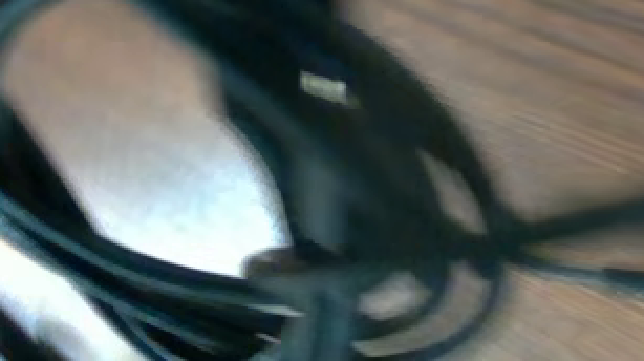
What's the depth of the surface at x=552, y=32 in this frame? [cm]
24.4
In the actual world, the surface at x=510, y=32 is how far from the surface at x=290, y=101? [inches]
7.0
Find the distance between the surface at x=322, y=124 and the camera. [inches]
4.0
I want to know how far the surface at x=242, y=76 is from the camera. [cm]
9.9
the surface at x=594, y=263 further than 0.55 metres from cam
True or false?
False
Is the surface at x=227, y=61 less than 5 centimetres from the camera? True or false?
False
